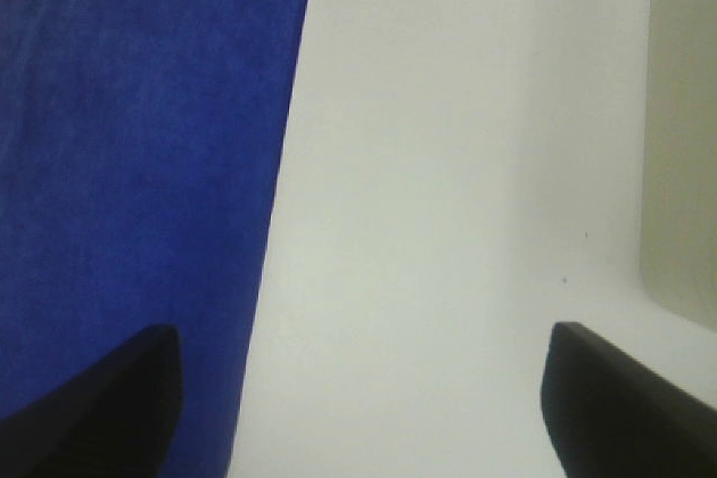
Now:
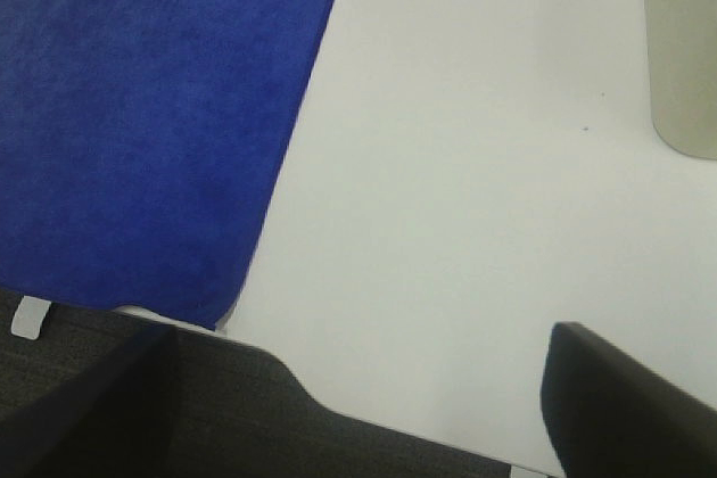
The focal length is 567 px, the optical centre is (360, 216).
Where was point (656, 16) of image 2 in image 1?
[650, 145]
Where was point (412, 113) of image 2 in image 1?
[378, 264]
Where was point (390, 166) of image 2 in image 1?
[359, 328]
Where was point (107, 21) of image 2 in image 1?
[55, 169]
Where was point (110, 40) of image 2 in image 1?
[63, 193]
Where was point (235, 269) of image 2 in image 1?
[220, 443]
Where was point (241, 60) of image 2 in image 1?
[197, 210]
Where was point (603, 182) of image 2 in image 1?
hidden
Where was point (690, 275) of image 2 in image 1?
hidden
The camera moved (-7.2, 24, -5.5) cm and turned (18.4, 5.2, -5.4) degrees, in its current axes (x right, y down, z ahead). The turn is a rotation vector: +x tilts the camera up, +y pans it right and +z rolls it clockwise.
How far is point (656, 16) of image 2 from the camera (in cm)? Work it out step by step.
Match in image 1: (650, 145)
Lens distortion: small
Without the rotation = (650, 145) rotated by (-18.4, -5.2, 5.4) degrees = (589, 353)
Parallax in y = 353 - 16 = 337 px
Pixels from centre = 353 - 216 = 137 px
Depth = (focal length * move down - pixels from centre * move ahead) / parallax = (567 * 24 - 137 * (-5.5)) / 337 = (13608 - (-753.5)) / 337 = 14361.5 / 337 = 42.6 cm
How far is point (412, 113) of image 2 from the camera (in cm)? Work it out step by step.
Match in image 1: (378, 264)
Lens distortion: small
Without the rotation = (378, 264) rotated by (-18.4, -5.2, 5.4) degrees = (311, 459)
Parallax in y = 459 - 113 = 346 px
Pixels from centre = 459 - 216 = 243 px
Depth = (focal length * move down - pixels from centre * move ahead) / parallax = (567 * 24 - 243 * (-5.5)) / 346 = (13608 - (-1336.5)) / 346 = 14944.5 / 346 = 43.2 cm
